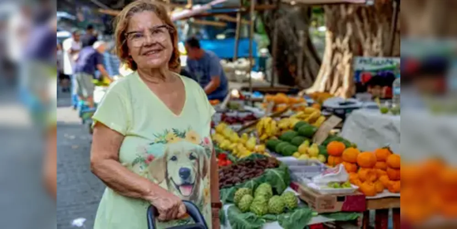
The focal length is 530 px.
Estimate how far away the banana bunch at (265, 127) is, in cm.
611.3
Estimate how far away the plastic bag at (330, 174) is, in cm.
378.9
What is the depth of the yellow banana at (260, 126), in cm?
614.5
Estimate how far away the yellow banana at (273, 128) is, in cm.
607.8
